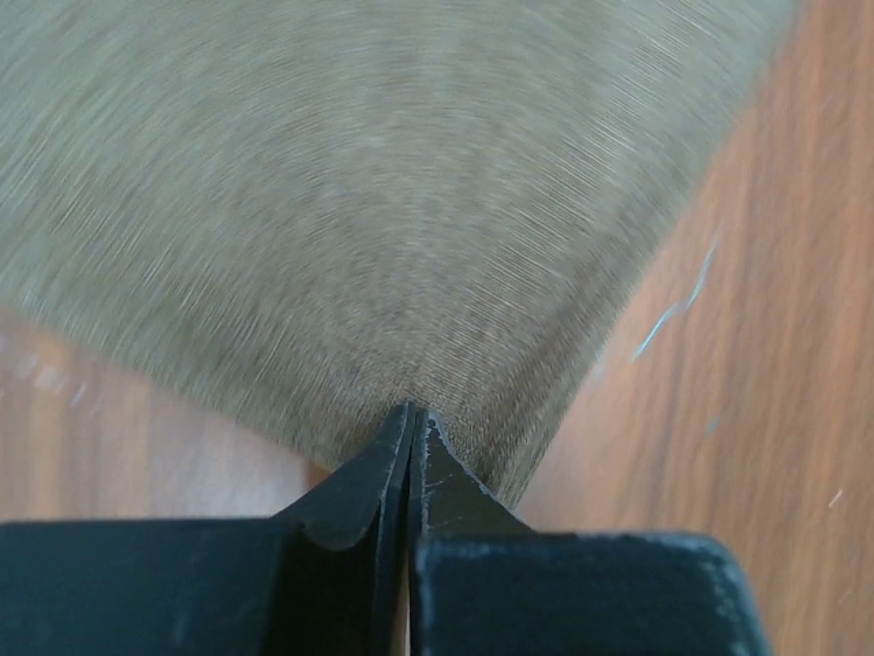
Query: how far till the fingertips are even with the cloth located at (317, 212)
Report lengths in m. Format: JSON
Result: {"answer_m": 0.039}
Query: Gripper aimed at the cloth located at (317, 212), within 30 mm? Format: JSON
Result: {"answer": false}
